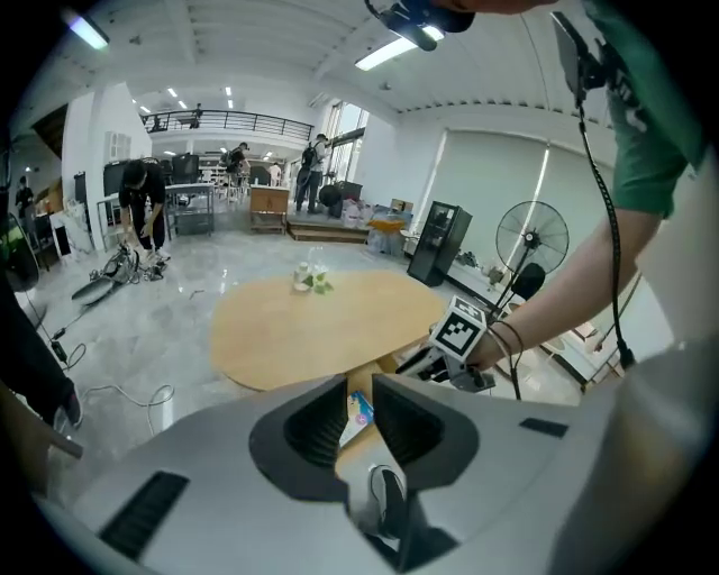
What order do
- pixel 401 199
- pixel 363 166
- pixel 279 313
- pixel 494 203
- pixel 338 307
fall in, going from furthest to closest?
pixel 363 166 → pixel 401 199 → pixel 494 203 → pixel 338 307 → pixel 279 313

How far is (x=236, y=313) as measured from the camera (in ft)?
1.47

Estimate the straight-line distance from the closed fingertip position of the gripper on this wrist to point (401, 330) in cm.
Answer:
48.4

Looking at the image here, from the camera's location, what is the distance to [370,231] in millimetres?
3318

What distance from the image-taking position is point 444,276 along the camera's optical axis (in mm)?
2298

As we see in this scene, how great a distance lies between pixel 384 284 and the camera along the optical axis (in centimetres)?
84.1

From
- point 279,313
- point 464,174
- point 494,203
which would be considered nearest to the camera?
point 279,313

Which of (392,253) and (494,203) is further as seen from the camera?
(392,253)

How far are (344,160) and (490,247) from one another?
17.459ft

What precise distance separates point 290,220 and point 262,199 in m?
0.72

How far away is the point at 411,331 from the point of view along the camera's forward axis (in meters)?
0.57

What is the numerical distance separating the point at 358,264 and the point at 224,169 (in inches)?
161.55

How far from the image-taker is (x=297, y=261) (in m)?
2.00

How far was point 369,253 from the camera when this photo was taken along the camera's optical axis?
2.91 meters

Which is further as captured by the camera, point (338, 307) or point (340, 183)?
point (340, 183)

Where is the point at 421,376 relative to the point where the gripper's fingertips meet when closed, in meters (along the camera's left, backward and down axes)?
(-0.112, -0.174, 0.113)

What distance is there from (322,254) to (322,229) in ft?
3.07

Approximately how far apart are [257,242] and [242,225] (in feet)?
2.44

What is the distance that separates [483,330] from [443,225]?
2016 mm

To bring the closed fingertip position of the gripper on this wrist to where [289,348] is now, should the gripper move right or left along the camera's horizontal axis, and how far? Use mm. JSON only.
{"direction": "left", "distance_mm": 181}

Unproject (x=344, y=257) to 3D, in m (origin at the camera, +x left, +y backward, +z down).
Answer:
(0.190, -2.460, -0.444)

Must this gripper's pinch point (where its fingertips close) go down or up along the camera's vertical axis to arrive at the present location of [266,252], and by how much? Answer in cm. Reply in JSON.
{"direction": "up", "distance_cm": 51.9}

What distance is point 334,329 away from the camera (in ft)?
1.63

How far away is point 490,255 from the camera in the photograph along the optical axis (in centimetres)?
221.3

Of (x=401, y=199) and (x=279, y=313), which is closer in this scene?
(x=279, y=313)

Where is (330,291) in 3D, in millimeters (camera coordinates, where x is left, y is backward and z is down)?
(106, -676, 14)

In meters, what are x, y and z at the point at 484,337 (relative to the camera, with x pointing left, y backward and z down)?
(-0.210, -0.235, 0.082)
